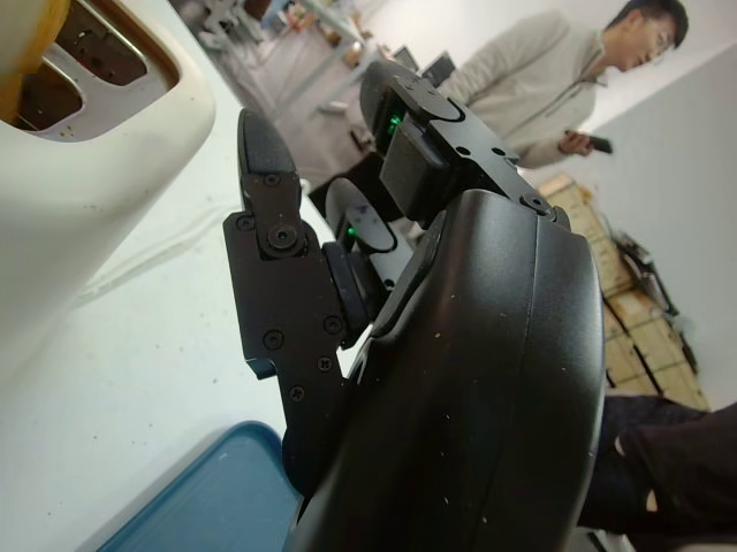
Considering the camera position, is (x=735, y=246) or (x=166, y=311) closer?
(x=166, y=311)

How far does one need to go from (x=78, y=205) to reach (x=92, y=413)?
17.0cm

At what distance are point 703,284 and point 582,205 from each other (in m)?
0.924

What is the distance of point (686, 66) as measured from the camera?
219.8cm

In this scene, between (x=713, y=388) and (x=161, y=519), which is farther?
(x=713, y=388)

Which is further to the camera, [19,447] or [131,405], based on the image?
[131,405]

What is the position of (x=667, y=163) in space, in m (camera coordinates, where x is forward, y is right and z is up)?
(2.280, 2.090, 0.713)

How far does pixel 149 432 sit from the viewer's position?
209 mm

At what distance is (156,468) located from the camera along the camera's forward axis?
0.666ft

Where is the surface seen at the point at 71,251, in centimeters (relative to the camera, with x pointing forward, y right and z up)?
(8.6, -7.1, 0.5)

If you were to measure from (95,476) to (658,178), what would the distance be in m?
3.138

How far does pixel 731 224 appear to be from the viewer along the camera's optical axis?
7.125 ft

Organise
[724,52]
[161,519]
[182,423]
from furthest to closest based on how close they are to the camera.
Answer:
[724,52]
[182,423]
[161,519]

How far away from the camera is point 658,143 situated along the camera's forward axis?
2.294m

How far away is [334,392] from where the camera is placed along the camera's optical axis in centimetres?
6.9

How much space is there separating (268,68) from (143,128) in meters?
2.531

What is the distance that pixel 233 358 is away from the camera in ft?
0.921

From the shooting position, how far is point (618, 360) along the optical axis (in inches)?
94.25

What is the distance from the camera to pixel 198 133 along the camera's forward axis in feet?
0.412

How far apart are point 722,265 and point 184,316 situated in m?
3.209

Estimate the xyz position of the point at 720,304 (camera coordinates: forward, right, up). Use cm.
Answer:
(223.7, 242.9, -22.8)

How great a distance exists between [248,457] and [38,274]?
207 millimetres

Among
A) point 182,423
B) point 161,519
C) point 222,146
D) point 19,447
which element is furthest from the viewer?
point 222,146
